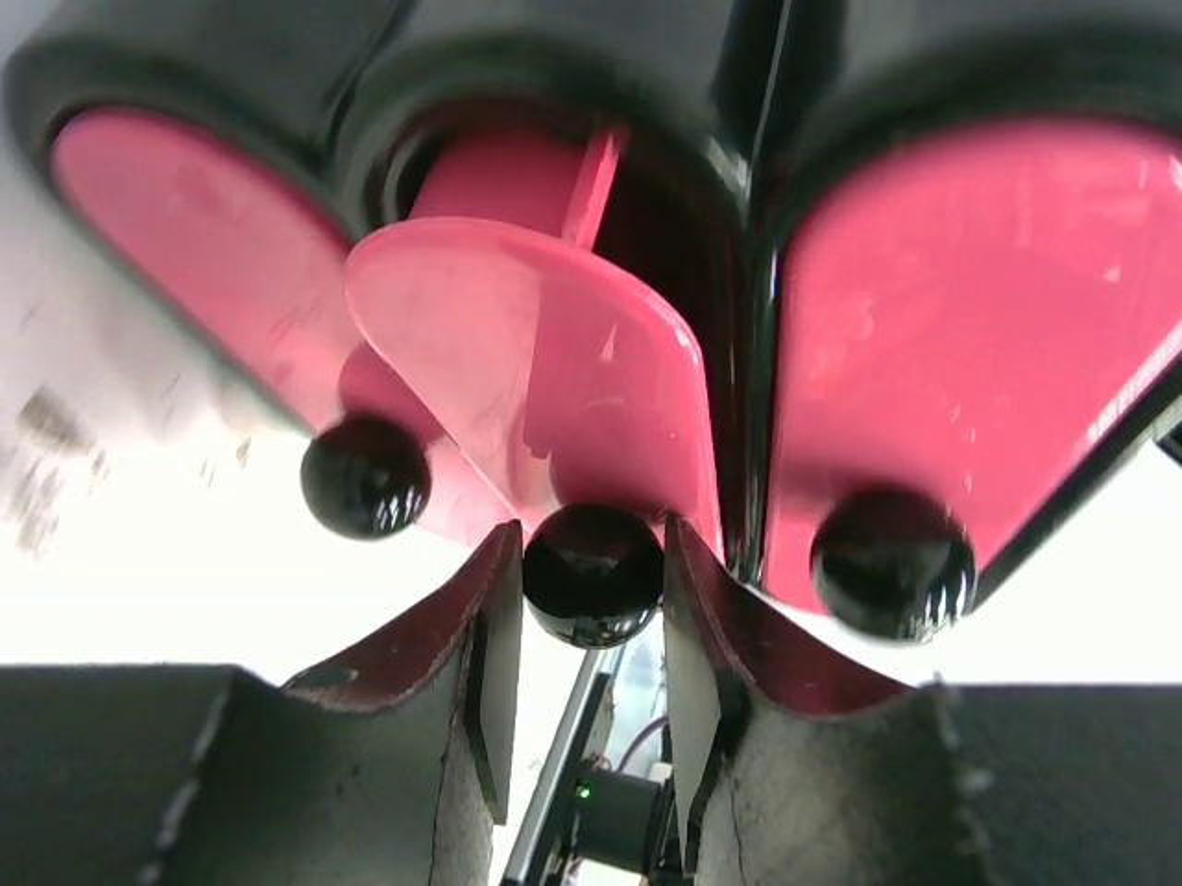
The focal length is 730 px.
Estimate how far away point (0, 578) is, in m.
0.126
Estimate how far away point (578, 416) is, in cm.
11.5
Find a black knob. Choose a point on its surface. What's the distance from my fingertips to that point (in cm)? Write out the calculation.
Where the fingertips would meet: at (593, 537), depth ≈ 14.9 cm
Black knob: at (362, 471), depth ≈ 16.2 cm
Forward = object depth - fingertip depth = 16.2 - 14.9 = 1.3 cm
Right of the fingertips ≈ -5.2 cm
Down from the fingertips ≈ -1.3 cm
Straight-line distance = sqrt(forward^2 + right^2 + down^2) = sqrt(1.3^2 + (-5.2)^2 + (-1.3)^2) = 5.5 cm
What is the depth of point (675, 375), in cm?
10.2
